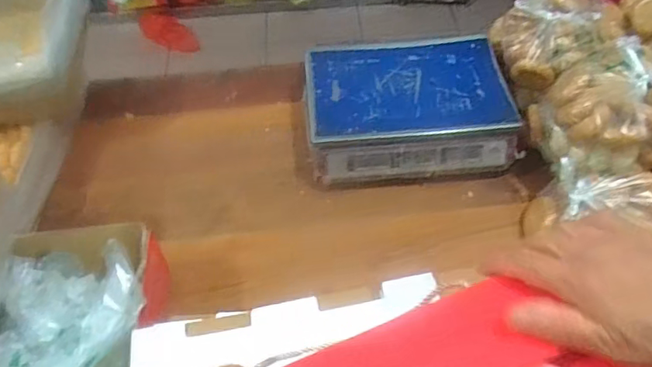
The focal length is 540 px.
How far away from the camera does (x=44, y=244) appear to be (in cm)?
73.6

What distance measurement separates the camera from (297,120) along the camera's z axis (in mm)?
1029

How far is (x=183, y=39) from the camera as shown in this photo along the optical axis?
243.6 centimetres

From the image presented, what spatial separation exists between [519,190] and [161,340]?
2.028ft

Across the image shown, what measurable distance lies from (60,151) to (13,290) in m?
0.375

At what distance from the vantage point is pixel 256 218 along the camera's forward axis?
0.886 metres

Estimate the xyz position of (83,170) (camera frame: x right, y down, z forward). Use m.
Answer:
(-0.432, -0.023, 0.958)

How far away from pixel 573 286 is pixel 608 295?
18 mm

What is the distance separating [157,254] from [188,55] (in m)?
1.855

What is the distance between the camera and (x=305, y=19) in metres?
2.441

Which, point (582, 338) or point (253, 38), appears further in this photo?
point (253, 38)

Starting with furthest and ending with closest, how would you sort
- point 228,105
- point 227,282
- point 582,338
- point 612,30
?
1. point 228,105
2. point 612,30
3. point 227,282
4. point 582,338

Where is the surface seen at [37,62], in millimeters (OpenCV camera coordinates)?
(-472, -198, 881)

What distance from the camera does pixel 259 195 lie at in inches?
35.89

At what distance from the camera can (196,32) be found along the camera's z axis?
2.438 metres

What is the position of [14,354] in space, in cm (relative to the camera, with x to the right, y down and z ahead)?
(-36.0, 19.7, 62.1)

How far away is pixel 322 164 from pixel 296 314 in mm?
334

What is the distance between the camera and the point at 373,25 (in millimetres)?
2481

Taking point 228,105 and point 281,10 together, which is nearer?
point 228,105

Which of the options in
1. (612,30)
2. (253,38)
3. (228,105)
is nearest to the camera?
(612,30)

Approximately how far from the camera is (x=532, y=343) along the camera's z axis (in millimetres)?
289

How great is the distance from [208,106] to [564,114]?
2.138ft

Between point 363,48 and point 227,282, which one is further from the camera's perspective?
point 363,48
